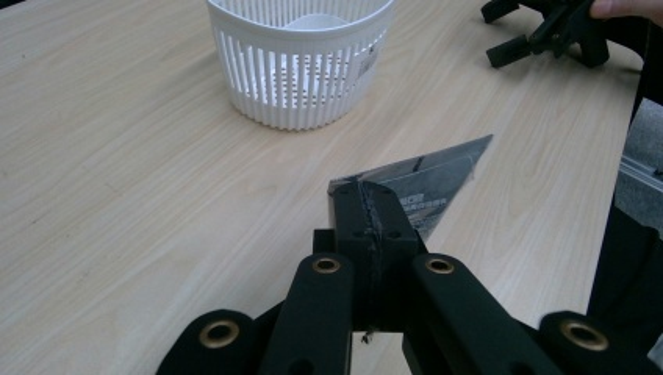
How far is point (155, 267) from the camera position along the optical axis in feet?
0.730

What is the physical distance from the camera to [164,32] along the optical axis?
1.184ft

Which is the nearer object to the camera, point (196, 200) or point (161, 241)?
point (161, 241)

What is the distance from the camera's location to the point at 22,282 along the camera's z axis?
20.9 cm

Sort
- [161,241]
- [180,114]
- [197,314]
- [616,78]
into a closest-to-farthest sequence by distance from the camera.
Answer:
1. [197,314]
2. [161,241]
3. [180,114]
4. [616,78]

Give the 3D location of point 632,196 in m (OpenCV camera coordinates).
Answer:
(1.036, 0.029, 1.159)

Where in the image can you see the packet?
(426, 183)

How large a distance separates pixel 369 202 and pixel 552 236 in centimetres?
23.1

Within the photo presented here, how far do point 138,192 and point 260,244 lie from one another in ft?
0.331

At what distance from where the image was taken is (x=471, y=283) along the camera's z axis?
6.8 centimetres

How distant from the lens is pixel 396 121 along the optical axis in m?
0.323

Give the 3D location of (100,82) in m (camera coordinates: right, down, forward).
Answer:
(-0.213, -0.098, 0.310)

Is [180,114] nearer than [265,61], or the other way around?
[265,61]

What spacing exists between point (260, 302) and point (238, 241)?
46 mm

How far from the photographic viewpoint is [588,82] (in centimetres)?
39.2

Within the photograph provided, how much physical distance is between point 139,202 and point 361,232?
218 millimetres

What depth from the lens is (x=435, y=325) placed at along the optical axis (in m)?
0.062

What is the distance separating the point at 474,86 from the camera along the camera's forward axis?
36.6 centimetres
